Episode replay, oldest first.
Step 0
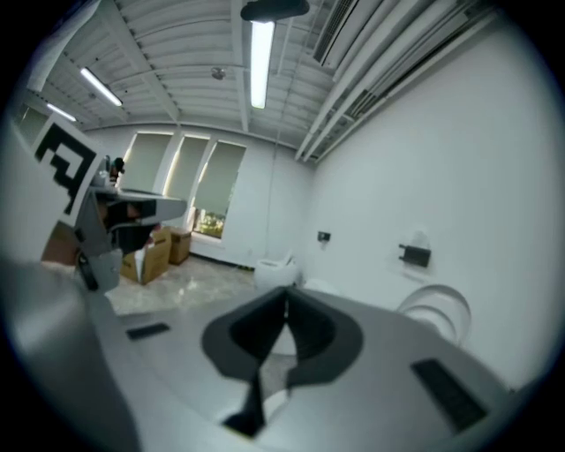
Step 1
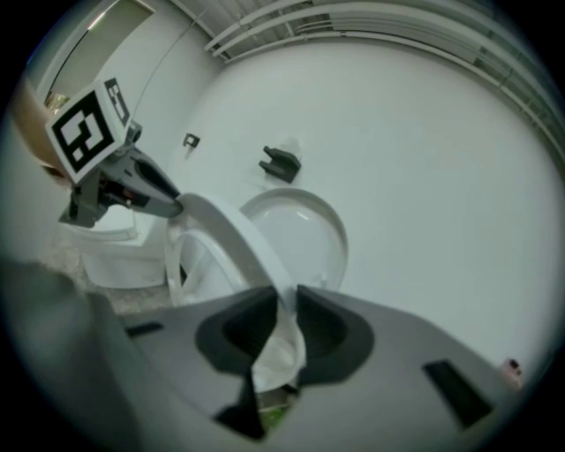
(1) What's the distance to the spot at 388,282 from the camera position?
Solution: approximately 1.2 ft
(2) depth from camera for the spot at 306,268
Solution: approximately 1.0 ft
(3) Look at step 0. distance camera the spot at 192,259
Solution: approximately 7.1 ft
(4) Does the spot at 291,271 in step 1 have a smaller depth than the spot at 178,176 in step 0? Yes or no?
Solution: yes
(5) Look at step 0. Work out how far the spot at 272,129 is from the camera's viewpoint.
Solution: approximately 7.7 ft
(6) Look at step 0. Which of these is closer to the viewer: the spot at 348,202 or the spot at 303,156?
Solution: the spot at 348,202
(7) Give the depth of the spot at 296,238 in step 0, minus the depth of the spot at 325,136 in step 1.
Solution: 7.2 ft
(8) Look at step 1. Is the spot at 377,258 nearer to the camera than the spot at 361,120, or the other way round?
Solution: the spot at 377,258
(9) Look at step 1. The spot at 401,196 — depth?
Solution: approximately 1.3 ft
